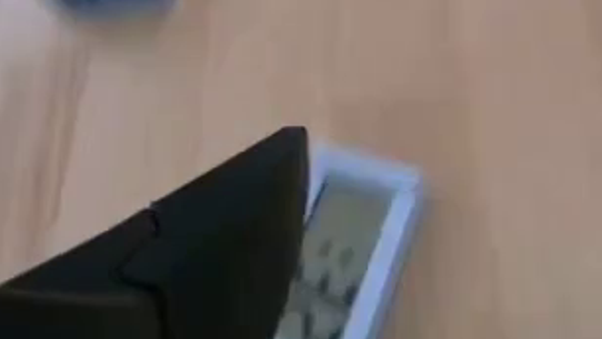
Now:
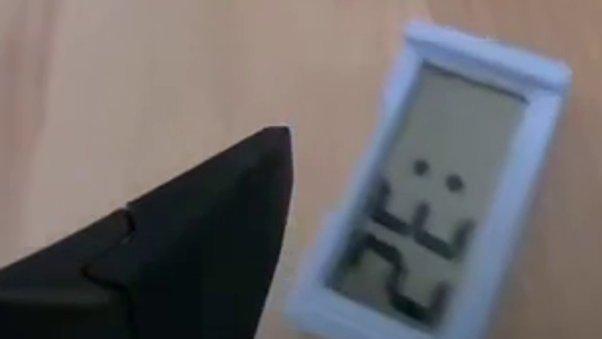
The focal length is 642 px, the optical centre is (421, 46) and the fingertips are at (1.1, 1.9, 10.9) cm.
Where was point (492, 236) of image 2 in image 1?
[368, 295]
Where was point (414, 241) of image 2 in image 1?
[320, 299]
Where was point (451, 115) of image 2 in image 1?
[343, 212]
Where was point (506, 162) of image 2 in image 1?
[378, 241]
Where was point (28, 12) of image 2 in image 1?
[54, 132]
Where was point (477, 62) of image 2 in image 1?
[360, 172]
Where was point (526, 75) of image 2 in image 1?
[391, 180]
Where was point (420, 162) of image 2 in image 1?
[324, 246]
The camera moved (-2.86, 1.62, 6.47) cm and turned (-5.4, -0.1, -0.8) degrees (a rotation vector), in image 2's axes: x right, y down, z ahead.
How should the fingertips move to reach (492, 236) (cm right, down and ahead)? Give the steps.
Same point in image 1: (368, 295)
Lens distortion: small
Corrected for the turn = (368, 295) rotated by (5.4, 0.1, 0.8) degrees = (368, 227)
Disparity in x = 368 − 492 = -124 px
Pixels from centre = 368 − 421 = -53 px
Depth = (focal length × move right − pixels from centre × move ahead) ÷ disparity = (642 × (-2.86) − (-53) × 6.47) ÷ (-124) = (-1836.12 − (-342.91)) ÷ (-124) = -1493.21 ÷ (-124) = 12.0 cm
Right of the camera = (x − centre x) × depth ÷ focal length = (492 − 421) × 12.0 ÷ 642 = 1.3 cm
Down from the camera = (y − centre y) × depth ÷ focal length = (236 − 46) × 12.0 ÷ 642 = 3.6 cm
From the fingertips = (right, down, depth) − fingertips = (1.3, 3.6, 12.0) − (1.1, 1.9, 10.9) = (0.2, 1.7, 1.1) cm
Between the fingers? no
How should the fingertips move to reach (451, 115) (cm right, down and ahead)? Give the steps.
Same point in image 1: (343, 212)
Lens distortion: small
Corrected for the turn = (343, 212) rotated by (5.4, 0.1, 0.8) degrees = (344, 148)
Disparity in x = 344 − 451 = -107 px
Pixels from centre = 344 − 421 = -77 px
Depth = (focal length × move right − pixels from centre × move ahead) ÷ disparity = (642 × (-2.86) − (-77) × 6.47) ÷ (-107) = (-1836.12 − (-498.19)) ÷ (-107) = -1337.93 ÷ (-107) = 12.5 cm
Right of the camera = (x − centre x) × depth ÷ focal length = (451 − 421) × 12.5 ÷ 642 = 0.6 cm
Down from the camera = (y − centre y) × depth ÷ focal length = (115 − 46) × 12.5 ÷ 642 = 1.3 cm
From the fingertips = (right, down, depth) − fingertips = (0.6, 1.3, 12.5) − (1.1, 1.9, 10.9) = (-0.5, -0.6, 1.6) cm
Between the fingers? no
